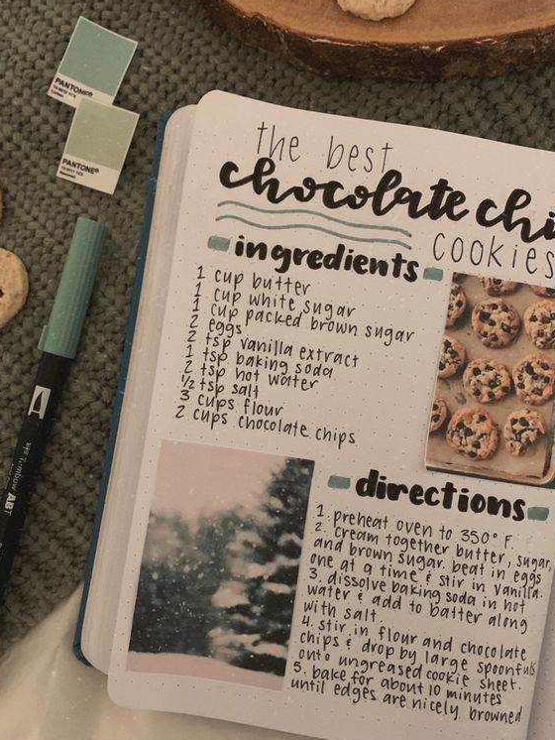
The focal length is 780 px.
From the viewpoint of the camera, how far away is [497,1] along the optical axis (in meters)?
0.38

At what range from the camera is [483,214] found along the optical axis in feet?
1.30

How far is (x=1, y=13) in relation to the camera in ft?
1.46

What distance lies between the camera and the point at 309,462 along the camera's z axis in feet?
1.28

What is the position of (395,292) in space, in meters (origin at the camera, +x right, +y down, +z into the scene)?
(0.06, -0.04, 0.40)

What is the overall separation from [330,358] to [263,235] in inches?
2.8

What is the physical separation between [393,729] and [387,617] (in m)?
0.06

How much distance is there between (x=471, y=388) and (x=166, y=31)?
26 cm

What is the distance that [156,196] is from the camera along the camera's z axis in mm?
416

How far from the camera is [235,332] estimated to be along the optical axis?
1.30 ft

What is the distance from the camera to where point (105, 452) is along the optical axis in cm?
41

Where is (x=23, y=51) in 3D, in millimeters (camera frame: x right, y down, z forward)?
(-142, -177, 440)

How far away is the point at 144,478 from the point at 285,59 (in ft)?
0.76

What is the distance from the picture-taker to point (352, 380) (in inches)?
15.4

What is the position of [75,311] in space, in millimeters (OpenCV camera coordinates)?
(-106, -30, 411)

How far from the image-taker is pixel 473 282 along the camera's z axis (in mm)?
395

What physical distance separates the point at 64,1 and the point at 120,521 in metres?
0.29

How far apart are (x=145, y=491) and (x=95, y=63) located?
24cm
